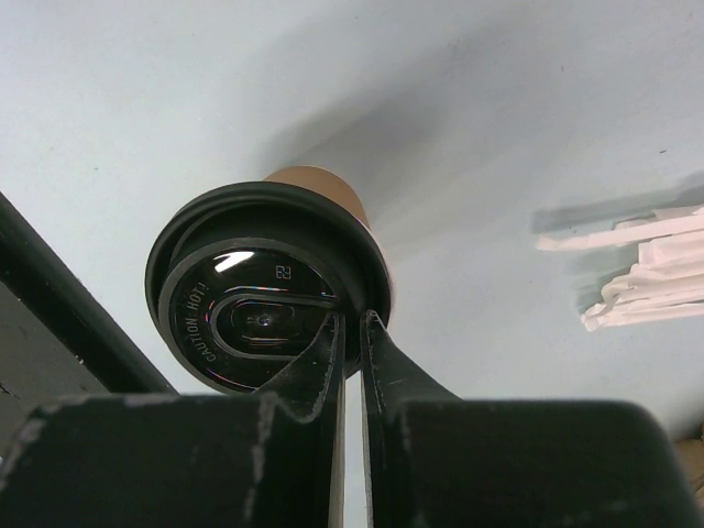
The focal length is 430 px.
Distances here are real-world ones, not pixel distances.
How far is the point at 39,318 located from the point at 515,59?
324 mm

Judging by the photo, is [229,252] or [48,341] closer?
[229,252]

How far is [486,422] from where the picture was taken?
0.108 feet

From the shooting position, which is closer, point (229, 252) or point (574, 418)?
point (574, 418)

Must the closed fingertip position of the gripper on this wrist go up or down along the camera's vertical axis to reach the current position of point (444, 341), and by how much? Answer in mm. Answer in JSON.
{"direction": "down", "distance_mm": 33}

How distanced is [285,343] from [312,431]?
0.366 feet

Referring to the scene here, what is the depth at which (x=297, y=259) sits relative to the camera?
0.137 meters

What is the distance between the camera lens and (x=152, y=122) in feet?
0.740

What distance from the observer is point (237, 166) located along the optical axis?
0.236 m

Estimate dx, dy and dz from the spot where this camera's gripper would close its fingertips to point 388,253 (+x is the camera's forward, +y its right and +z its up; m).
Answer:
(0.108, 0.020, 0.025)

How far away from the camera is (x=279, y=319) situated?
152mm

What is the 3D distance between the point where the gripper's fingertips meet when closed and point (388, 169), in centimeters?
11.2

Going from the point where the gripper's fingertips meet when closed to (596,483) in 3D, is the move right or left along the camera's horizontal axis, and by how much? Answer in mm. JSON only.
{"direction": "right", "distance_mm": 18}

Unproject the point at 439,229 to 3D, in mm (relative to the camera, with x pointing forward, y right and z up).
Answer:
(250, 48, 22)

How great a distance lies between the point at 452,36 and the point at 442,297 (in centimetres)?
14.6

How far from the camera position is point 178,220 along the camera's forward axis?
0.470 feet

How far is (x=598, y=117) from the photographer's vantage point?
221mm

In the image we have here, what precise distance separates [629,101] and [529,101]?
0.169 feet

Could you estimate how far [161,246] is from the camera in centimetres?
14.7

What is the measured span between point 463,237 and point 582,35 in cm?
11.5

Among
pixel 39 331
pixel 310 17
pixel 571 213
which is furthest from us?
pixel 39 331

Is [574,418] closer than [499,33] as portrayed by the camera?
Yes

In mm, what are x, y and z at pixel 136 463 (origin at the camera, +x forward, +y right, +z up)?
(31, -16, -15)

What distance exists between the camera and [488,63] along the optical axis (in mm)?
211

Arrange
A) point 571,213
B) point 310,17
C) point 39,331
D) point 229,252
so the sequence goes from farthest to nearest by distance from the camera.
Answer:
point 39,331, point 571,213, point 310,17, point 229,252

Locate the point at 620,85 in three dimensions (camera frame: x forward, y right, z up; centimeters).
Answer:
(21.4, 13.3, 9.2)

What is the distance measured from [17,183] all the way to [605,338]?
14.67 inches
